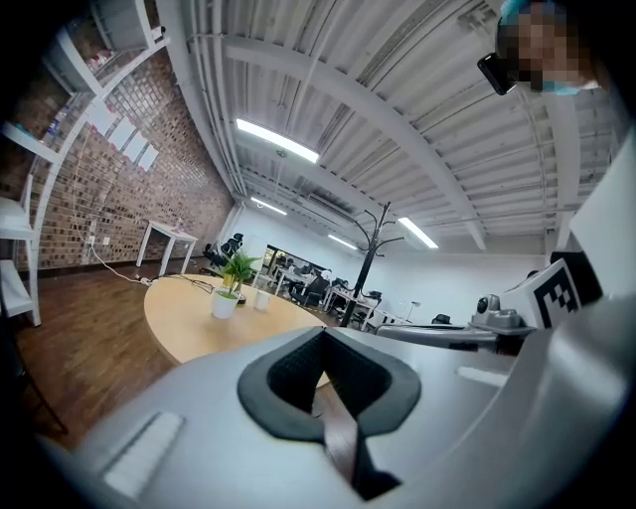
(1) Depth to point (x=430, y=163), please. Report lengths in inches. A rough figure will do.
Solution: Looks like 57 inches.
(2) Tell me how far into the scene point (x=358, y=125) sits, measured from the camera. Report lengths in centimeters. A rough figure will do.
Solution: The depth is 161 centimeters.
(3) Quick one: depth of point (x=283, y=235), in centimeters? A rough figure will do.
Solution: About 501 centimeters from the camera.
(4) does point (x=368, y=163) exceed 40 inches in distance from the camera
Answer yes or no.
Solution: yes
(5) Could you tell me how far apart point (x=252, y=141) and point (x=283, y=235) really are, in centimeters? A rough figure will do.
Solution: ~311 centimeters
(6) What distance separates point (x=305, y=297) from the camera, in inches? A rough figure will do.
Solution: About 120 inches.
